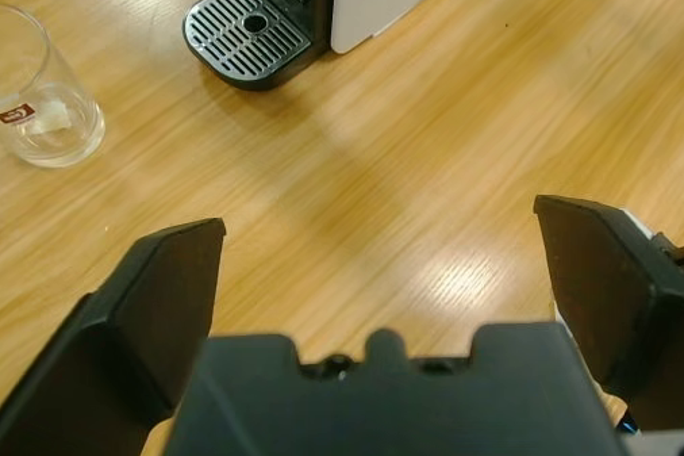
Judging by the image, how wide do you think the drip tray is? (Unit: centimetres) 8.3
